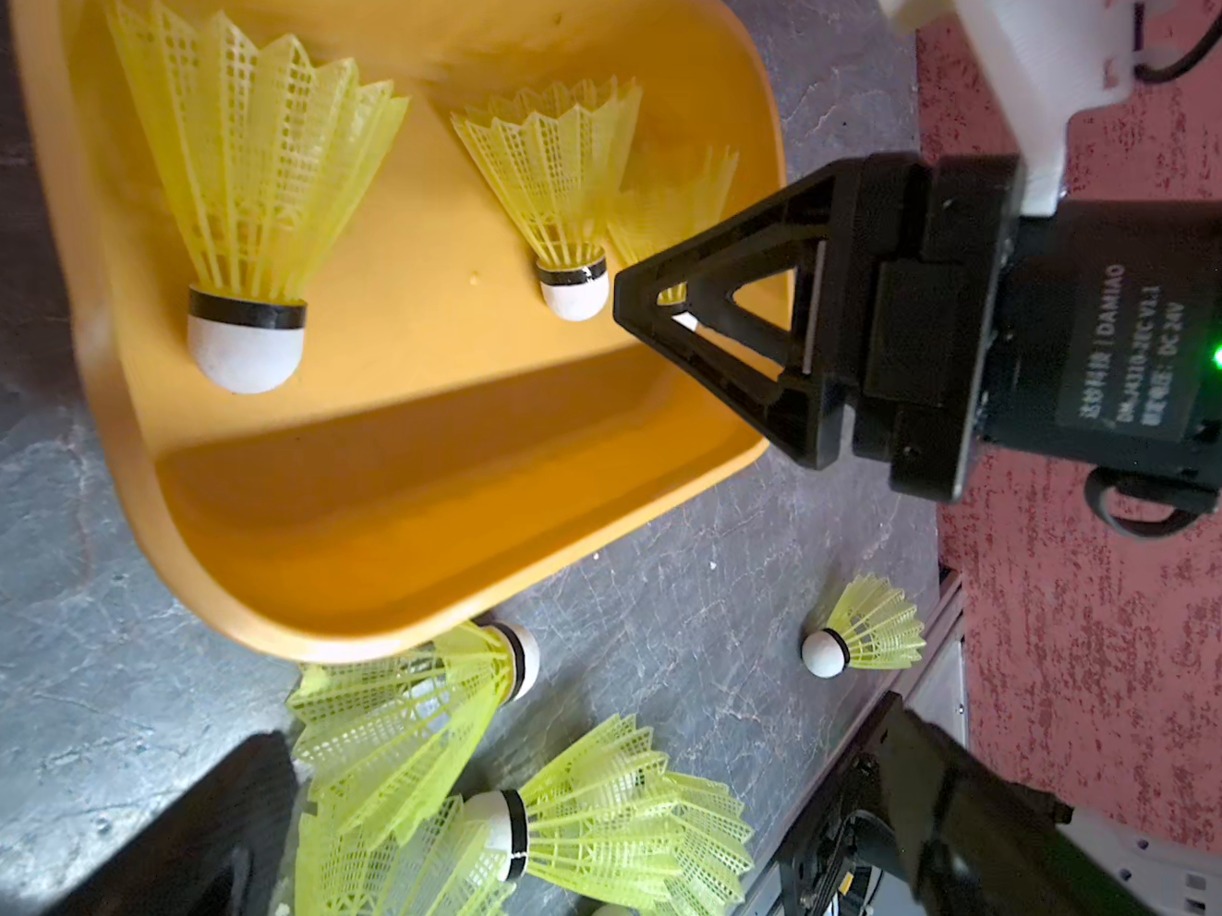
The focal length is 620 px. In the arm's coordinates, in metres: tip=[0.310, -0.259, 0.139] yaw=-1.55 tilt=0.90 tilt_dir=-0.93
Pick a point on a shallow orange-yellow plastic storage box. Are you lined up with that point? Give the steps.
Shallow orange-yellow plastic storage box: at (473, 436)
Spot straight below the gripper: (389, 649)
Offset right in the image ≈ 0.066 m
Offset up in the image ≈ 0.041 m
Image right, in the arm's axes = (cos(yaw), sin(yaw)) = (cos(-1.55), sin(-1.55)) = (0.021, -1.000)
Image up, in the arm's axes = (-sin(yaw), cos(yaw)) = (1.000, 0.021)
Move = offset right × image right + offset up × image up = 0.066 × (0.021, -1.000) + 0.041 × (1.000, 0.021) = (0.042, -0.065) m
Target = tip + move = (0.310, -0.259) + (0.042, -0.065) = (0.352, -0.324) m
Length of the move = √(0.042² + (-0.065)²) = 0.077 m
Lined up (within 0.02 m)? 0.077 ≥ 0.02, so no
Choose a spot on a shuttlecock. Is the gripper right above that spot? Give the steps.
Shuttlecock: at (873, 628)
Spot straight below the gripper: (389, 649)
Offset right in the image ≈ 0.365 m
Offset up in the image ≈ -0.089 m, ignoring height (the point only appears above the landing spot because of the viewpoint)
Image right, in the arm's axes = (cos(yaw), sin(yaw)) = (cos(-1.55), sin(-1.55)) = (0.021, -1.000)
Image up, in the arm's axes = (-sin(yaw), cos(yaw)) = (1.000, 0.021)
Move = offset right × image right + offset up × image up = 0.365 × (0.021, -1.000) + (-0.089) × (1.000, 0.021) = (-0.081, -0.367) m
Target = tip + move = (0.310, -0.259) + (-0.081, -0.367) = (0.229, -0.626) m
Length of the move = √((-0.081)² + (-0.367)²) = 0.376 m
Lined up (within 0.02 m)? 0.376 ≥ 0.02, so no
